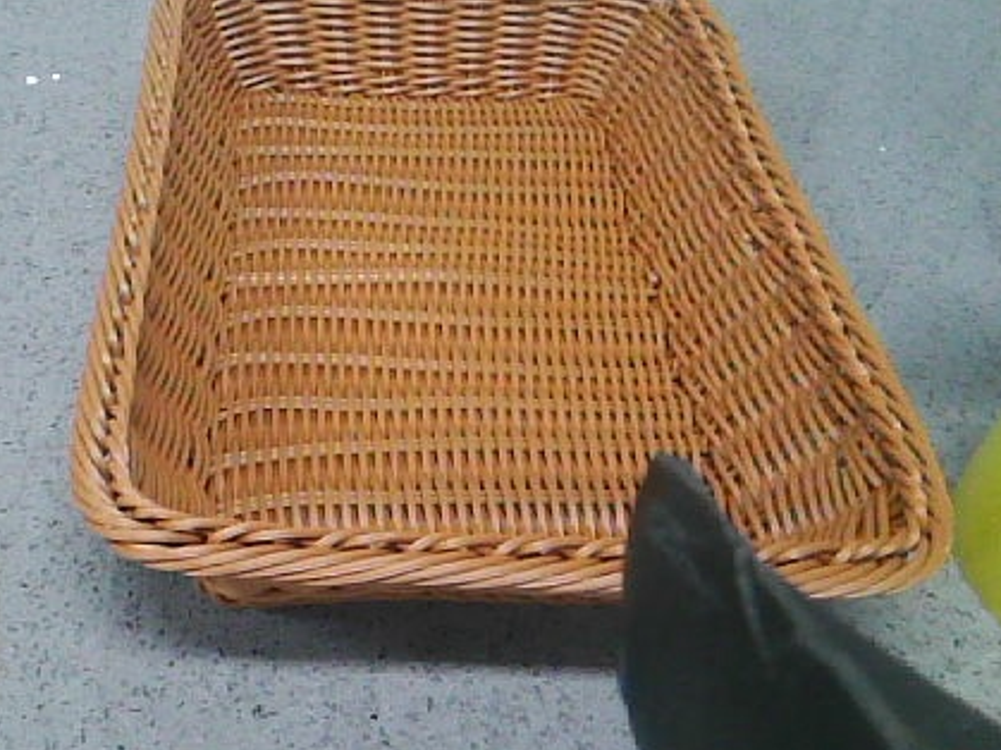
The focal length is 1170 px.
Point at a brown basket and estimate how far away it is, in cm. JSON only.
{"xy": [471, 247], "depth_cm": 47.2}
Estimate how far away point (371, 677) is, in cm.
34.2
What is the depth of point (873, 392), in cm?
34.9
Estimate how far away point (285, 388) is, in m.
0.41
